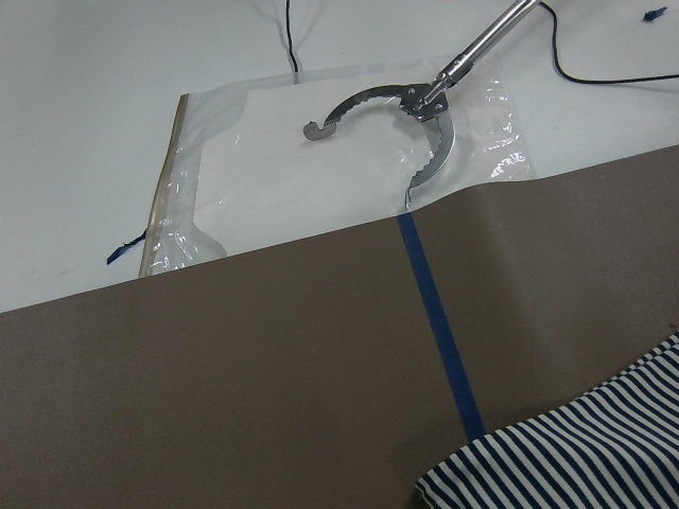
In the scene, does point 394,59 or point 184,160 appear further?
point 394,59

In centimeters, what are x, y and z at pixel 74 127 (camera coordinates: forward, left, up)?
(59.7, 32.1, 15.7)

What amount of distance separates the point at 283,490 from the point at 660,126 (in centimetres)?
46.7

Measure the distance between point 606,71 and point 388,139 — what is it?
243mm

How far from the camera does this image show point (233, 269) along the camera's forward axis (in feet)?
1.097

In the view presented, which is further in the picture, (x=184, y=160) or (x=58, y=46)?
(x=58, y=46)

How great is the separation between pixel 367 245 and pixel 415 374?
0.092 meters

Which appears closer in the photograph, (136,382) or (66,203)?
(136,382)

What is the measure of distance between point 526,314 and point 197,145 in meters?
0.398

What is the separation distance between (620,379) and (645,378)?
1.3cm

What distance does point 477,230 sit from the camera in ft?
1.037

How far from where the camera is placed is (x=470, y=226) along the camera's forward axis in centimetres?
31.8

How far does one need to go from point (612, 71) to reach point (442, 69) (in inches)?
6.90

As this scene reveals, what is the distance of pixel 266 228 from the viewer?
0.466 metres

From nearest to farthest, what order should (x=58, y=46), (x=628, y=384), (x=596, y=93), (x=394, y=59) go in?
(x=628, y=384)
(x=596, y=93)
(x=394, y=59)
(x=58, y=46)

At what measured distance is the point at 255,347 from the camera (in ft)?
0.997

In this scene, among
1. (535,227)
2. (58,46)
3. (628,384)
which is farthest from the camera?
(58,46)

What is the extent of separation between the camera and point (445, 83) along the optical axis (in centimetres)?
49.7

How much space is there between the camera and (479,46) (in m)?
0.508

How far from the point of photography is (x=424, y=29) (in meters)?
0.594

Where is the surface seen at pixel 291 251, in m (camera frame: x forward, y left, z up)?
(0.334, 0.033, 0.004)

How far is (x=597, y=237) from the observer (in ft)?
0.999

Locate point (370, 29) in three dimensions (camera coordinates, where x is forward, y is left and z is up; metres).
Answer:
(0.609, -0.038, 0.282)
